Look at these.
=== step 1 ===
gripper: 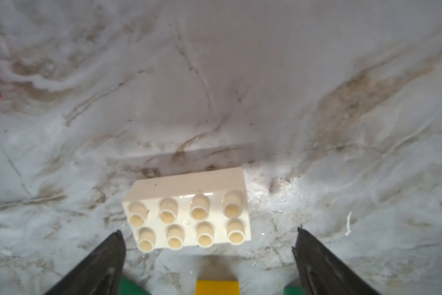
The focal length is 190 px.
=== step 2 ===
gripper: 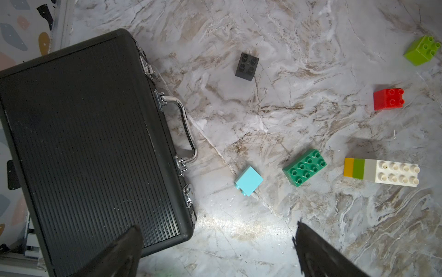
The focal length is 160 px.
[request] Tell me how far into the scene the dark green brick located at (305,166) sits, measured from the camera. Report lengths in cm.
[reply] 26.5
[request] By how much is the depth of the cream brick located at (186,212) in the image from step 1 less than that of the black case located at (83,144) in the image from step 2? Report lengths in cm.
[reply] 11.9
